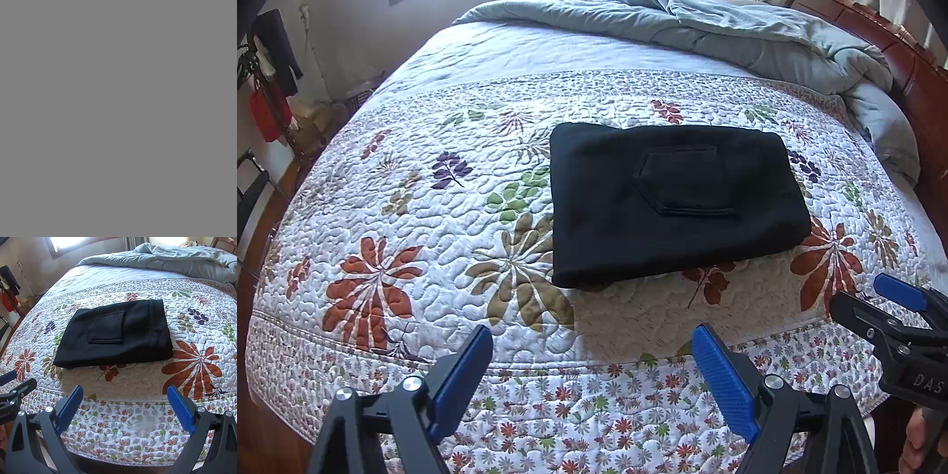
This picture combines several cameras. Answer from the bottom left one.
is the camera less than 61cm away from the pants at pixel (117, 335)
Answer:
yes
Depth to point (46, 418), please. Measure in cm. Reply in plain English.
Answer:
From the lens, point (46, 418) is about 6.4cm away.
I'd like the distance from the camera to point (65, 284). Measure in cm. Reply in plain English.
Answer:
Point (65, 284) has a depth from the camera of 78.8cm.
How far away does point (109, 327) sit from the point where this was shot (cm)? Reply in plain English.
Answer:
Measured from the camera, point (109, 327) is 26.9cm away.
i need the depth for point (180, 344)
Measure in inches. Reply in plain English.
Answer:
From where the picture was taken, point (180, 344) is about 10.0in away.
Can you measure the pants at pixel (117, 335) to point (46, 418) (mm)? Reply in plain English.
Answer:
The straight-line distance between the pants at pixel (117, 335) and point (46, 418) is 219mm.
